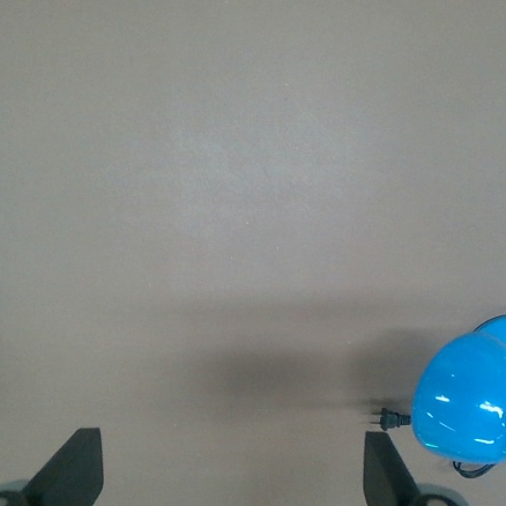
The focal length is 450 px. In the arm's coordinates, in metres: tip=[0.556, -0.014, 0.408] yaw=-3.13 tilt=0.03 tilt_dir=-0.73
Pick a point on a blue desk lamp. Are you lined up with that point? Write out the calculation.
Blue desk lamp: pixel (484, 409)
Going straight down, the gripper lands at: (264, 295)
Error right in the image ~ 0.173 m
Error up in the image ~ -0.058 m
Image right, in the arm's axes = (cos(yaw), sin(yaw)) = (cos(-3.13), sin(-3.13)) = (-1.000, -0.012)
Image up, in the arm's axes = (-sin(yaw), cos(yaw)) = (0.012, -1.000)
Move = error right * image right + error up * image up = 0.173 * (-1.000, -0.012) + (-0.058) * (0.012, -1.000) = (-0.174, 0.056) m
Target = tip + move = (0.556, -0.014) + (-0.174, 0.056) = (0.382, 0.042) m
Length of the move = sqrt((-0.174)**2 + 0.056**2) = 0.183 m
Lined up (within 0.02 m)? 0.183 >= 0.02, so no
